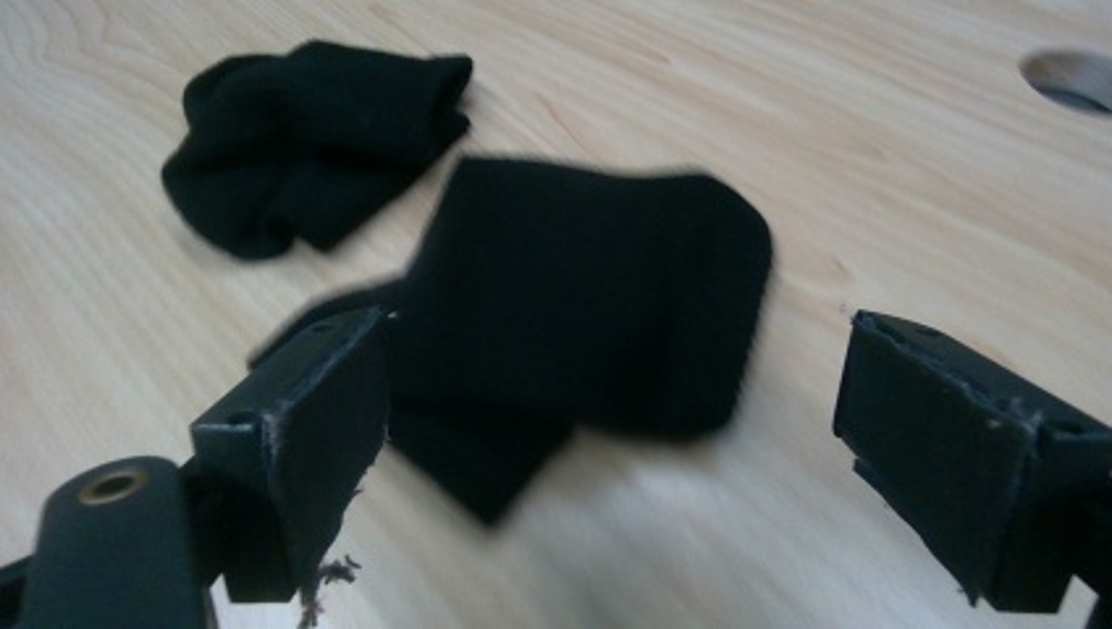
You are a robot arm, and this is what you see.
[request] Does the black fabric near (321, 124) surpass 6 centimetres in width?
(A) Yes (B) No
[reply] (A)
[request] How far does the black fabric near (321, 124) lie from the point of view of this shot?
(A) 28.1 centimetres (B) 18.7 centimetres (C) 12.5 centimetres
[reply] (B)
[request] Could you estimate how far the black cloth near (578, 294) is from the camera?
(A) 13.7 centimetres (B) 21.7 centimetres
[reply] (A)
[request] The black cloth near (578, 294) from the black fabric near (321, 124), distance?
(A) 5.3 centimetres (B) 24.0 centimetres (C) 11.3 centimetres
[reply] (C)
